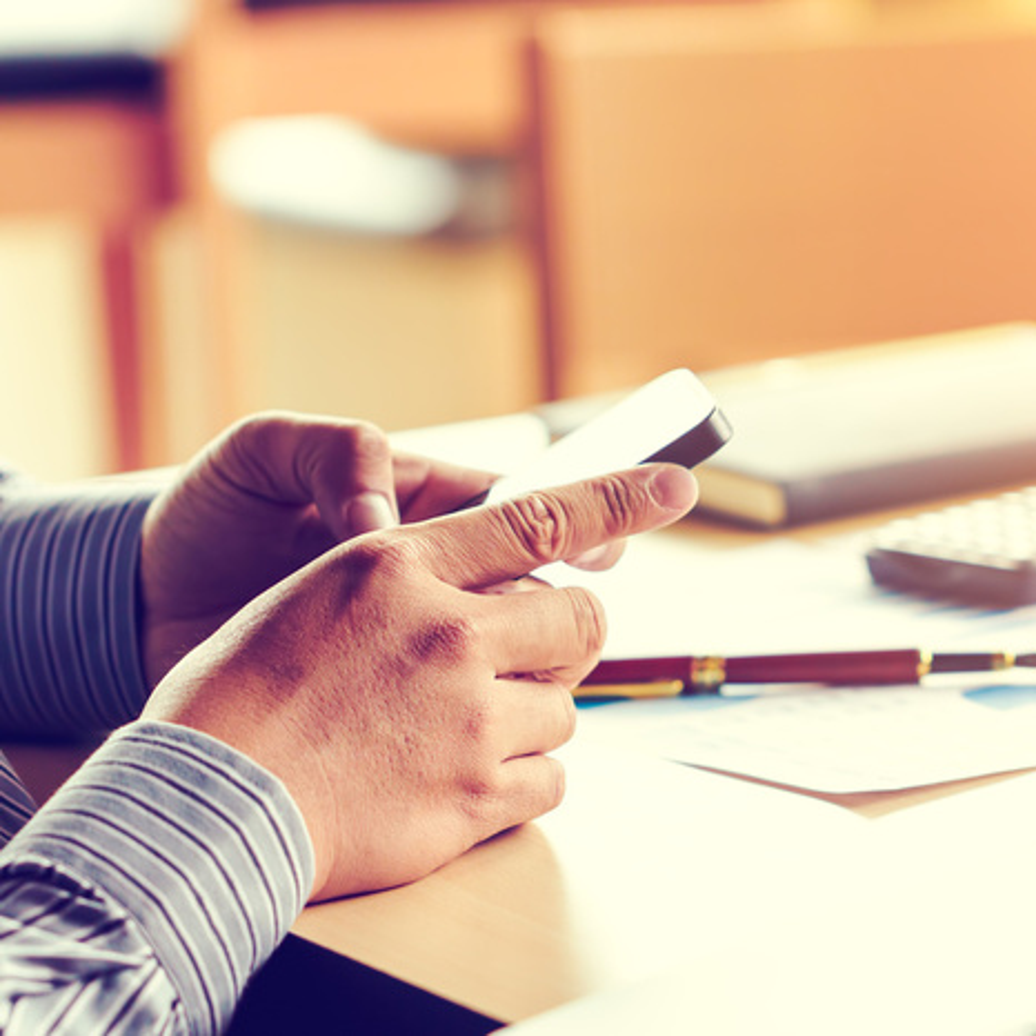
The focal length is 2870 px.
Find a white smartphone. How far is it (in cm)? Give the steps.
Pixel: (630, 436)
Endpoints: (487, 494), (716, 403)
Size in the image = sqrt((716 - 487)^2 + (494 - 403)^2) = 246 px
Real size: about 6.0 cm
Depth = focal length * real size / size in the image = 2870 * 6.0 / 246 = 70.0 cm
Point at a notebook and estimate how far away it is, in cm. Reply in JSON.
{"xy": [959, 419], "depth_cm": 96.9}
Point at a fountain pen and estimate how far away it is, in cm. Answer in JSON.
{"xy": [797, 670], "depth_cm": 74.7}
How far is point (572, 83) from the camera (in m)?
1.32
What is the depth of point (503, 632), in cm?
64.9
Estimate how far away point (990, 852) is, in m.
0.64
